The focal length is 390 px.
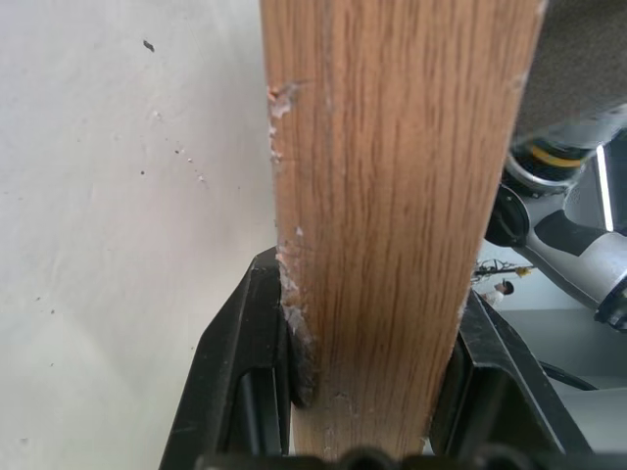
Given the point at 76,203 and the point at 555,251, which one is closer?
the point at 76,203

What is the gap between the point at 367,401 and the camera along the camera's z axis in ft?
0.23

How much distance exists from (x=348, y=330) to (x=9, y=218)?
10.1 centimetres

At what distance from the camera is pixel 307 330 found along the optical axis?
63mm

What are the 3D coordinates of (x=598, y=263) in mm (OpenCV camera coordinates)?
(221, 21, 297)

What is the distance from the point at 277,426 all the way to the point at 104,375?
88 mm

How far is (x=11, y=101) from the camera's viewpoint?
0.350 ft

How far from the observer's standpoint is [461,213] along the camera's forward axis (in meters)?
0.06

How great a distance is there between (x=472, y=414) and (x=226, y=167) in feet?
0.55

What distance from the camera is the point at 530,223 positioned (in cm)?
33.5

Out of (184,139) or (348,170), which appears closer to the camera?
(348,170)

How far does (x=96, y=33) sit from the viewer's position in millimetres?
134

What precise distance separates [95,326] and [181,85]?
112 millimetres

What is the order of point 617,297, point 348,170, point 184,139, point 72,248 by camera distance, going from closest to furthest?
1. point 348,170
2. point 72,248
3. point 184,139
4. point 617,297

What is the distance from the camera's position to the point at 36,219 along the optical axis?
0.366 ft

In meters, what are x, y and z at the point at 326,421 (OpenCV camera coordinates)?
(0.003, 0.036, 0.075)

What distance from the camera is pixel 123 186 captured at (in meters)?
0.14

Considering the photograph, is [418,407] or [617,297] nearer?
[418,407]

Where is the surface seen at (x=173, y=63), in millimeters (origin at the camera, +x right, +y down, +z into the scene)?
(-63, -78, 172)

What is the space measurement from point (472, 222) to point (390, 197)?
13mm

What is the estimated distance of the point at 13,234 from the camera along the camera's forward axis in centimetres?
10.5

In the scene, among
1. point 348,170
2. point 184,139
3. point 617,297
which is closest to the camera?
point 348,170

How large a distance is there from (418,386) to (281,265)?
0.106 ft
